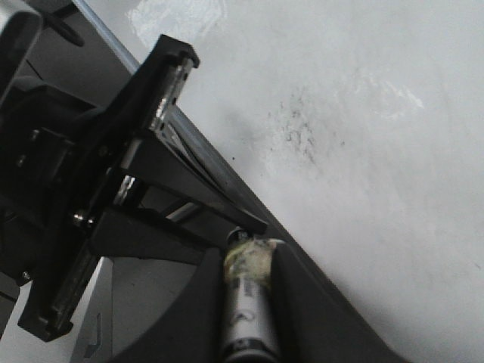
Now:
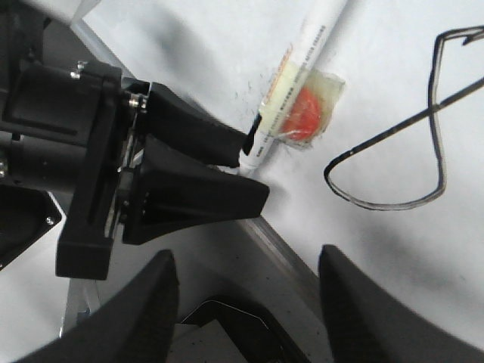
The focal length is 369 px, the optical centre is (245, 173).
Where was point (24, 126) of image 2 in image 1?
moved
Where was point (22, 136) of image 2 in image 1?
moved
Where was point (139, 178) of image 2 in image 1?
moved
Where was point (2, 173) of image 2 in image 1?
moved
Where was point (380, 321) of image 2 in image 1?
on the gripper
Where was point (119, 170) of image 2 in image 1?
moved
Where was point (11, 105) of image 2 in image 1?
moved
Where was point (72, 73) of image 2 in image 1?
moved
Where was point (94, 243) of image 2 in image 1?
on the gripper
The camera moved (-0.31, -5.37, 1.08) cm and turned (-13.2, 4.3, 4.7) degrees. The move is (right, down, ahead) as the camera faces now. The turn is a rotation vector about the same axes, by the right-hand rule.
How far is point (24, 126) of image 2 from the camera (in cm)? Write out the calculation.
Match in image 1: it moved, so can't triangulate
Estimated depth ≈ 16.4 cm
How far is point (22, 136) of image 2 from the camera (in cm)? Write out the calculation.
Match in image 1: it moved, so can't triangulate
Estimated depth ≈ 16.7 cm
